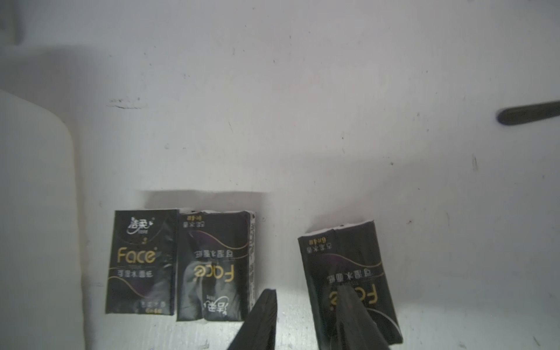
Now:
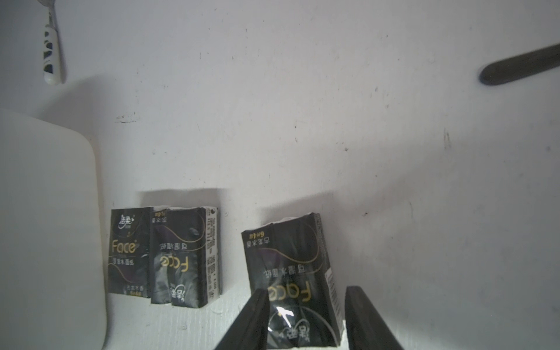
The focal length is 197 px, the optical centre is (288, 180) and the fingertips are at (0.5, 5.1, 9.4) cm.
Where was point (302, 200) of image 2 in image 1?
[349, 208]
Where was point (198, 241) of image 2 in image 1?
[244, 248]
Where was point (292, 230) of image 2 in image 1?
[356, 236]
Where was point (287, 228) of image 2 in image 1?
[350, 234]
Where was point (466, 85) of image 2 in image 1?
[487, 122]
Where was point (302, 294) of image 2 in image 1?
[368, 297]
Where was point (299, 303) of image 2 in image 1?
[366, 305]
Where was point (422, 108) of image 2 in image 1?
[455, 136]
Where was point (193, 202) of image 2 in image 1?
[221, 205]
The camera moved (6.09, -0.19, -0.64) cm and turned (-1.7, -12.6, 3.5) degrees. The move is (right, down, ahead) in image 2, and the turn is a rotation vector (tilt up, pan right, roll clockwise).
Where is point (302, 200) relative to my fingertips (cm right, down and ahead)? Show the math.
Same point in image 1: (349, 208)
Lens distortion: small
Corrected for the turn = (349, 208) rotated by (1.7, 12.6, -3.5) degrees = (402, 199)
Parallax in x = 402 - 302 = 100 px
Pixels from centre = 402 - 288 = 114 px
Depth = (focal length * move right - pixels from centre * move ahead) / parallax = (197 * 6.09 - 114 * (-0.64)) / 100 = (1199.73 - (-72.96)) / 100 = 1272.69 / 100 = 12.7 cm
Right of the camera = (x - centre x) * depth / focal length = (302 - 288) * 12.7 / 197 = 0.9 cm
Down from the camera = (y - centre y) * depth / focal length = (200 - 180) * 12.7 / 197 = 1.3 cm
Offset = (right, down, depth) - fingertips = (0.9, 1.3, 12.7) - (0.5, 5.1, 9.4) = (0.4, -3.8, 3.3) cm
Would the fingertips close on that exact spot? no
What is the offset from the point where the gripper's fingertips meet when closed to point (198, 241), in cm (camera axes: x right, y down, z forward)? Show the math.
Same point in image 1: (244, 248)
Lens distortion: small
Corrected for the turn = (244, 248) rotated by (1.7, 12.6, -3.5) degrees = (292, 241)
Parallax in x = 292 - 198 = 94 px
Pixels from centre = 292 - 288 = 4 px
Depth = (focal length * move right - pixels from centre * move ahead) / parallax = (197 * 6.09 - 4 * (-0.64)) / 94 = (1199.73 - (-2.56)) / 94 = 1202.29 / 94 = 12.8 cm
Right of the camera ~ -5.9 cm
Down from the camera ~ 3.7 cm
Offset = (right, down, depth) - fingertips = (-5.9, 3.7, 12.8) - (0.5, 5.1, 9.4) = (-6.4, -1.4, 3.4) cm
Would the fingertips close on that exact spot? no
